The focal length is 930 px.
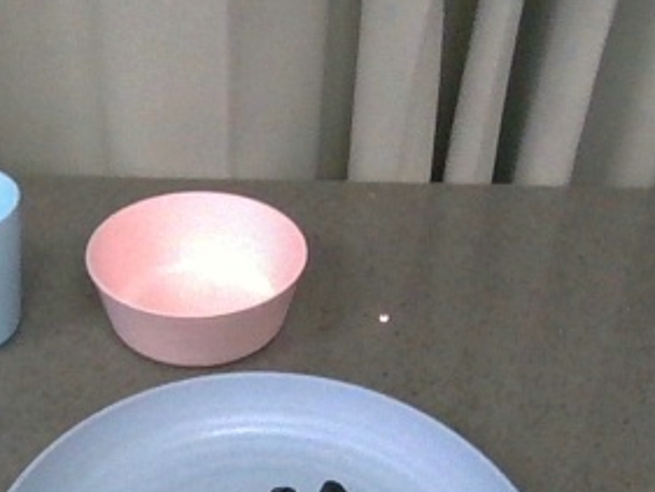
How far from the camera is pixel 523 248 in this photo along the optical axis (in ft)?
2.053

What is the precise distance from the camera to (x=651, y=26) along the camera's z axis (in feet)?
2.127

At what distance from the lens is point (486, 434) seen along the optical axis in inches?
18.41

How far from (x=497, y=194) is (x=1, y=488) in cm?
41.5

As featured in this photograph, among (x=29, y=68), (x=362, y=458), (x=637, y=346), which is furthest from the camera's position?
(x=29, y=68)

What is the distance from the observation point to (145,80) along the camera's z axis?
24.86 inches

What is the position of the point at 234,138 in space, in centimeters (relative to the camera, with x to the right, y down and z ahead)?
(-6.7, -7.5, 66.2)

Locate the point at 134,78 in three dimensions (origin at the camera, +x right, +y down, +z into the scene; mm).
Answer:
(-133, -114, 632)

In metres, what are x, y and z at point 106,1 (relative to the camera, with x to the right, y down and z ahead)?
(-0.145, -0.159, 0.602)

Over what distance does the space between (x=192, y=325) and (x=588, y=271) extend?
27.1 cm

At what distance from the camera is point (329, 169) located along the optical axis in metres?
0.705

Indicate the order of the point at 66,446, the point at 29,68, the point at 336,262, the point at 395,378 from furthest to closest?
the point at 29,68 > the point at 336,262 > the point at 395,378 > the point at 66,446

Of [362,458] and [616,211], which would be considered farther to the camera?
[616,211]

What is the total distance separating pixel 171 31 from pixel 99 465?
0.318 metres

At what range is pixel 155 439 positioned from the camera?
1.382 ft

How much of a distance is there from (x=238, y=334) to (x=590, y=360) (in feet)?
0.646

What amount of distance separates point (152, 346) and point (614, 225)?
0.341 metres

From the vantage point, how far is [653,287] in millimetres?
594

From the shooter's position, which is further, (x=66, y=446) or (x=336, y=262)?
(x=336, y=262)

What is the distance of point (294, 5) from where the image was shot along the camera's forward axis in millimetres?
626

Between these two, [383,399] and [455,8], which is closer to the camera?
[383,399]

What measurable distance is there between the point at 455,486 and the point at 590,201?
0.336 meters

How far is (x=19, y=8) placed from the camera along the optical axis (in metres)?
0.621
